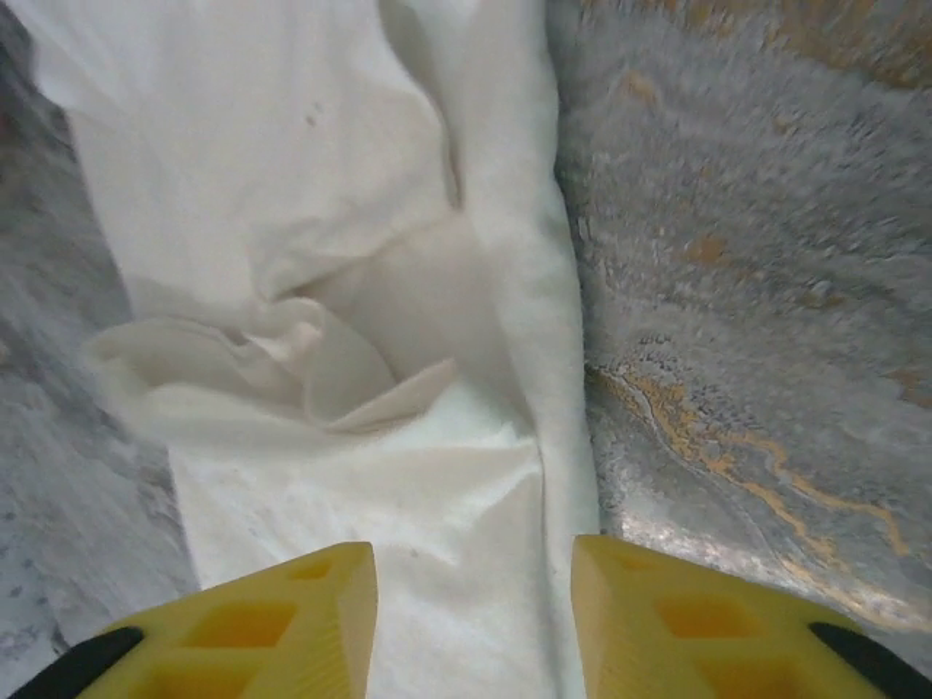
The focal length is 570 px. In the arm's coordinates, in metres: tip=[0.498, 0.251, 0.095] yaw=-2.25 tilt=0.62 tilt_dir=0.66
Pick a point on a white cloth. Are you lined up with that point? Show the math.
White cloth: at (328, 204)
Spot straight below the gripper: (628, 413)
Error right in the image ≈ -0.090 m
Error up in the image ≈ 0.053 m
Image right, in the arm's axes = (cos(yaw), sin(yaw)) = (cos(-2.25), sin(-2.25)) = (-0.628, -0.778)
Image up, in the arm's axes = (-sin(yaw), cos(yaw)) = (0.778, -0.628)
Move = error right · image right + error up · image up = -0.090 · (-0.628, -0.778) + 0.053 · (0.778, -0.628) = (0.098, 0.037) m
Goal = tip + move = (0.498, 0.251) + (0.098, 0.037) = (0.596, 0.288) m
Distance to move = √(0.098² + 0.037²) = 0.105 m
Lined up (within 0.02 m)? 0.105 ≥ 0.02, so no
